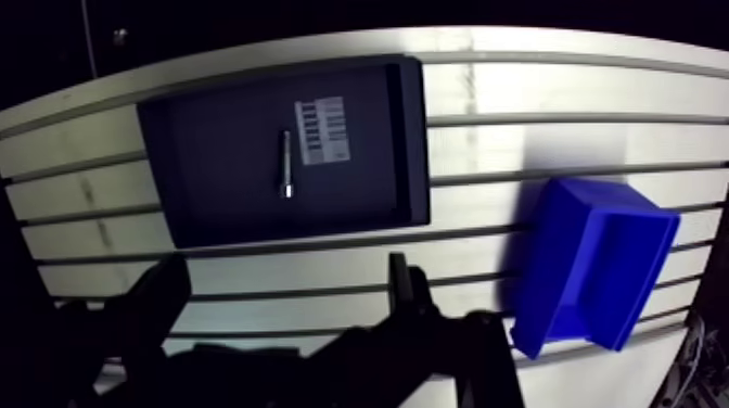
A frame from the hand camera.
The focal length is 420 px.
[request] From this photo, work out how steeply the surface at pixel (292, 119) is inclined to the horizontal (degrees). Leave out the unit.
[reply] 1
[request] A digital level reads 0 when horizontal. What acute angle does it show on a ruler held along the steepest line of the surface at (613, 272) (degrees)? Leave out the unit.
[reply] 83
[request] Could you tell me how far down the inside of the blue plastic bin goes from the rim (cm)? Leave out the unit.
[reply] 7.2
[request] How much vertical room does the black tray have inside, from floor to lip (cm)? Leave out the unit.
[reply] 2.2
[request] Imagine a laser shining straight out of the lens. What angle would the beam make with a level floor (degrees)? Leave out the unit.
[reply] 65
